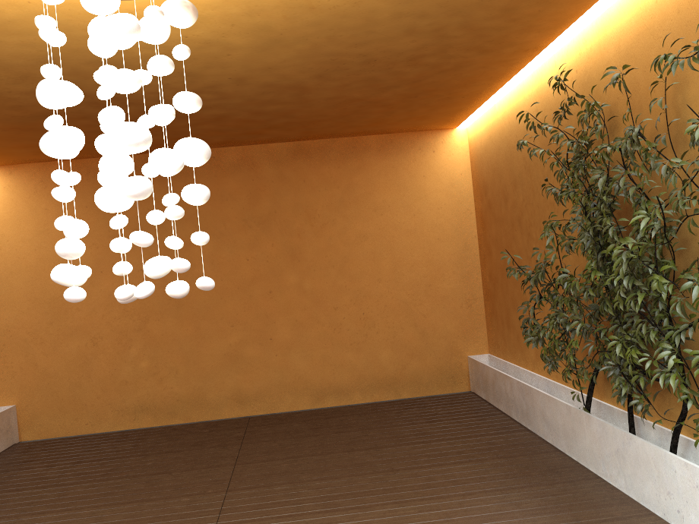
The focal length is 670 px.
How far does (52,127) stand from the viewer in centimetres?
264

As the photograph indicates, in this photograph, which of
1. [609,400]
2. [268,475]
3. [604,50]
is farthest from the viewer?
[268,475]

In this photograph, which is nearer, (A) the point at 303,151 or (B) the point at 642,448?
(B) the point at 642,448

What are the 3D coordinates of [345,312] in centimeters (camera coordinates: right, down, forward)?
(-5, 57, 758)

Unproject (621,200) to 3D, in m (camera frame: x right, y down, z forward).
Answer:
(1.73, -0.39, 4.31)

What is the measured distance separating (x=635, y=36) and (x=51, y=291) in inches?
243

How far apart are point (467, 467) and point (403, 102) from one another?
3.27 meters

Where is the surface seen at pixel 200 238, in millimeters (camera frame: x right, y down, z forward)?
(-627, -100, 2826)

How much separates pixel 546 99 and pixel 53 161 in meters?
5.19

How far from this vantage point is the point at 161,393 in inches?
291

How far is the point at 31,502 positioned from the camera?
503 centimetres

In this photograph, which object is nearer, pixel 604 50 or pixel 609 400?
pixel 604 50

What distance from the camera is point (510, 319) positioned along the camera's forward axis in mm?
6805

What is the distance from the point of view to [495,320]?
7308mm

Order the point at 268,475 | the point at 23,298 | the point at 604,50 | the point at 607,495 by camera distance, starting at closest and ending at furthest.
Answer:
1. the point at 607,495
2. the point at 604,50
3. the point at 268,475
4. the point at 23,298

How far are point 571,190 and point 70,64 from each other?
3.43 metres

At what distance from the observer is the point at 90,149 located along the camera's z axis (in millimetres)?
6944

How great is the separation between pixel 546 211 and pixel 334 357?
306cm

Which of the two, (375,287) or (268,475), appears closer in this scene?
(268,475)

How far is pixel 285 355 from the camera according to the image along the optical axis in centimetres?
751

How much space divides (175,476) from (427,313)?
11.2 feet

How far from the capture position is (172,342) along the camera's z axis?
7416 millimetres

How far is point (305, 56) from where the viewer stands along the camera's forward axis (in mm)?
4614
